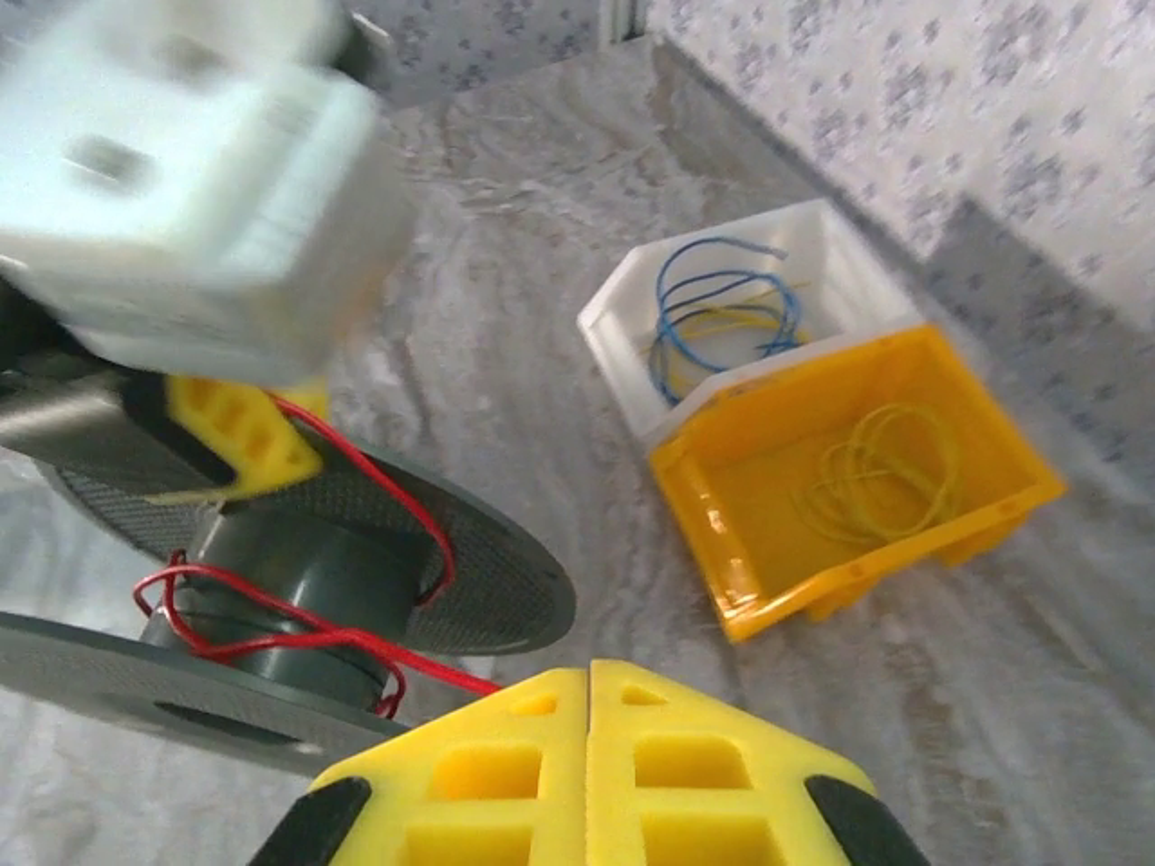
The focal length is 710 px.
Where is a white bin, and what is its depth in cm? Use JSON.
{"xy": [612, 359], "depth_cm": 46.2}
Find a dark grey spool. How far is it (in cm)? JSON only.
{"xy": [296, 569], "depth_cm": 21.2}
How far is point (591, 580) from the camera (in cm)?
41.9
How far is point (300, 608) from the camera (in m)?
0.207
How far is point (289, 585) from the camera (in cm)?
20.9
